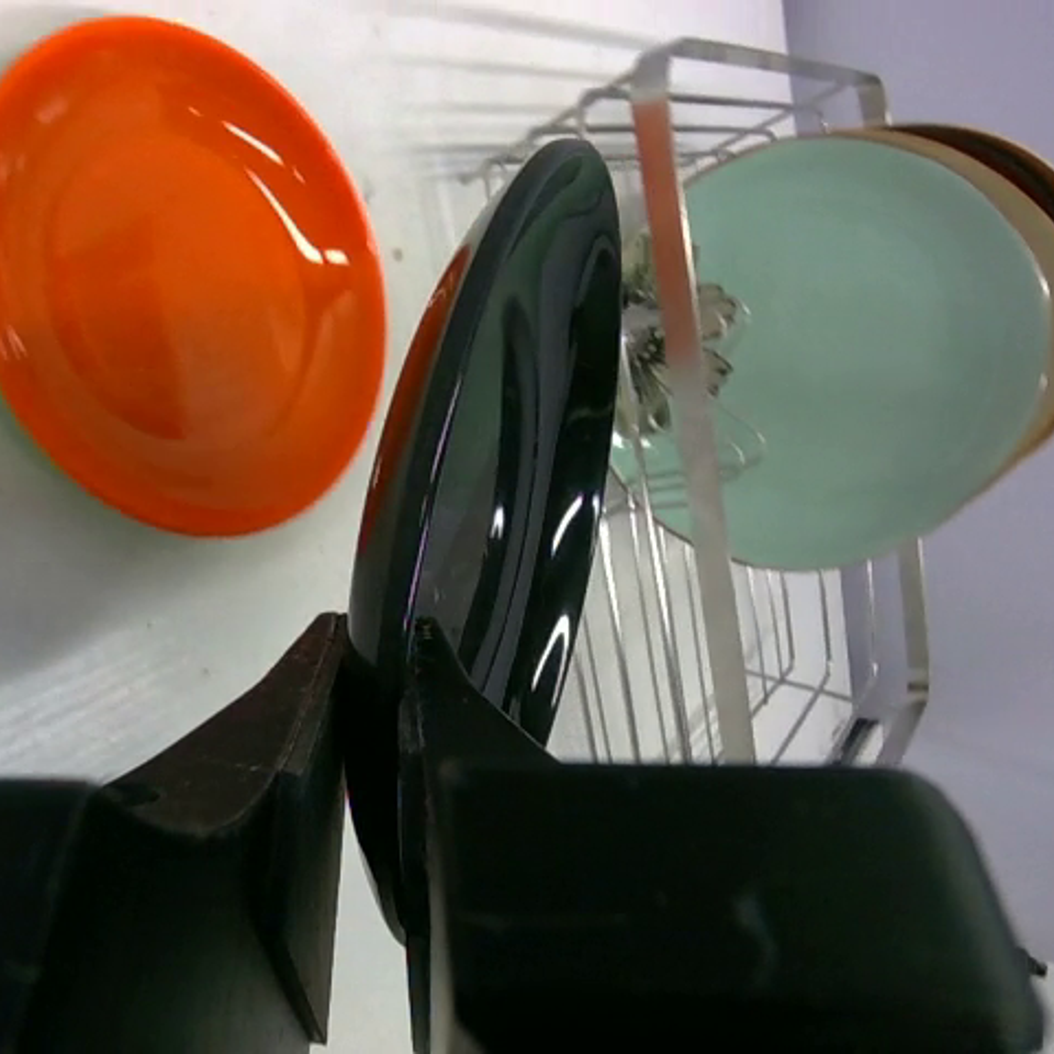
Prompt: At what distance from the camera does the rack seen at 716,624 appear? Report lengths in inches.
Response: About 13.1 inches.

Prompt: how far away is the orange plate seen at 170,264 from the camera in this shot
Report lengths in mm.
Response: Looks like 259 millimetres.

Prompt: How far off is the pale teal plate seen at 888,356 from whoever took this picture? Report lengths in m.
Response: Roughly 0.384 metres from the viewpoint.

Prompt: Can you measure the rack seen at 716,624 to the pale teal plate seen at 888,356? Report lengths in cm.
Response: approx 16.0 centimetres

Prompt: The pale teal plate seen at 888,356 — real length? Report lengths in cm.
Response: Looks like 17.8 centimetres.

